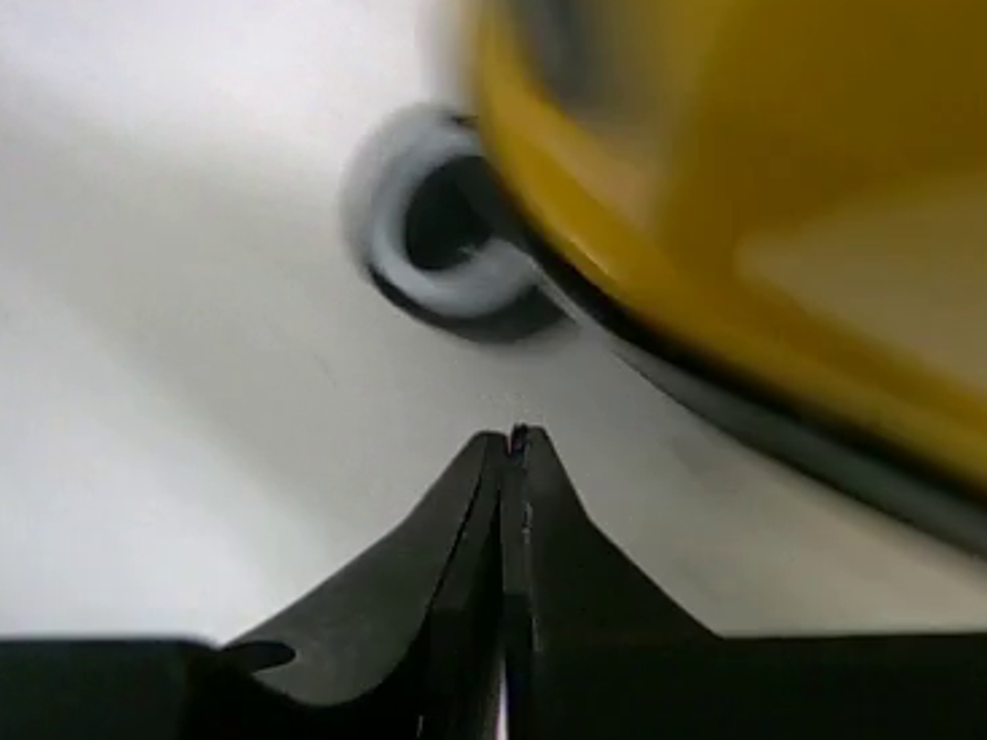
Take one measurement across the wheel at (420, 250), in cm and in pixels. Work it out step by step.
Actual size ~ 3.1 cm
Edges: (369, 275), (488, 218)
Size in the image = sqrt((488 - 369)**2 + (275 - 218)**2) = 132 px
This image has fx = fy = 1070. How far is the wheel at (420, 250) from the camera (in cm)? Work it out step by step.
Depth = focal length * actual size / size in the image = 1070 * 3.1 / 132 = 25.1 cm
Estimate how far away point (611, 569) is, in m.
0.094
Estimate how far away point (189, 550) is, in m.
0.286
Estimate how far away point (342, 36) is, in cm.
33.7
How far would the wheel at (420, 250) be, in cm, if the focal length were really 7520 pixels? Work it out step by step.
Depth = focal length * actual size / size in the image = 7520 * 3.1 / 132 = 176.6 cm
